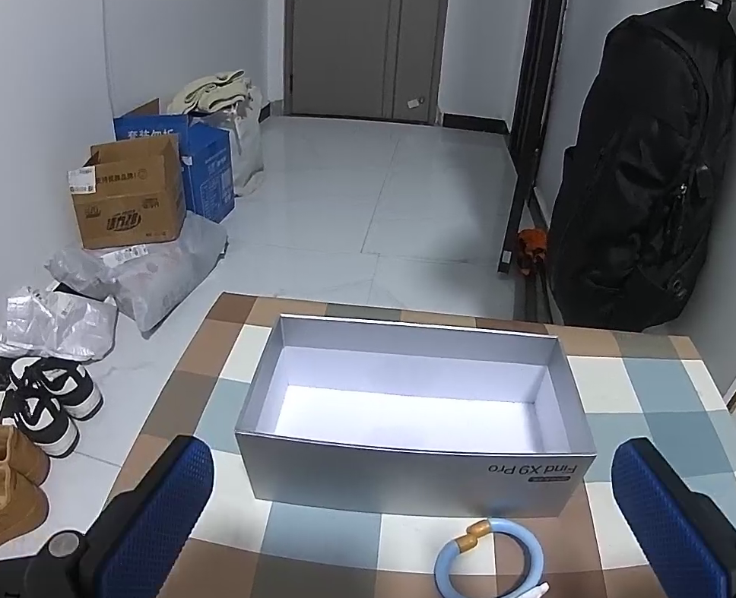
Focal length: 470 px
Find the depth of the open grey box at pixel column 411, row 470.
~0.215 metres.
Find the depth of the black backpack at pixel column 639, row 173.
~0.436 metres.
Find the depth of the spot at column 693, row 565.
~0.056 metres.
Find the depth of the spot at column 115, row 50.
~1.047 metres.
